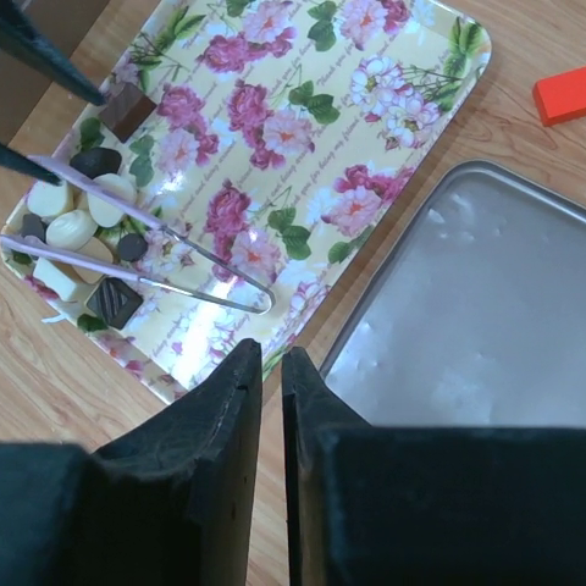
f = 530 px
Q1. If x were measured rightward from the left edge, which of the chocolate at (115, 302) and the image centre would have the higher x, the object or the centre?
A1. the centre

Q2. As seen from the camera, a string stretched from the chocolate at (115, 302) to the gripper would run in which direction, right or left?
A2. right

